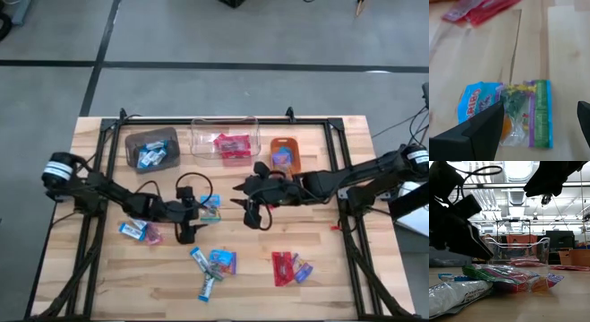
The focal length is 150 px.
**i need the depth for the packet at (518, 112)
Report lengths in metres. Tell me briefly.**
Its depth is about 0.140 m.

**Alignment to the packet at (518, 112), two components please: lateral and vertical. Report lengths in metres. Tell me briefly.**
About 0.020 m to the left and 0.020 m down.

